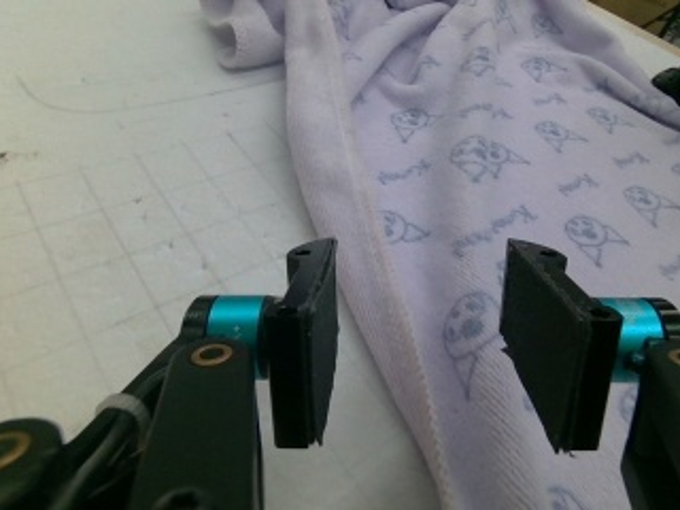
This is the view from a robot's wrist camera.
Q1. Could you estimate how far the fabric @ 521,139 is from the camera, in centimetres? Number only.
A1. 24.3

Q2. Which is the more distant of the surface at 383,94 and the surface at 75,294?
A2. surface at 383,94

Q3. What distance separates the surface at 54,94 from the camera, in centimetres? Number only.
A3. 20.4

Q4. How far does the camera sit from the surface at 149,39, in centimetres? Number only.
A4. 24.8

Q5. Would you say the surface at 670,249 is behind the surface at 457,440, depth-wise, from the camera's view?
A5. Yes.

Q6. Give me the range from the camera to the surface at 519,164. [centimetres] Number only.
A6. 22.5

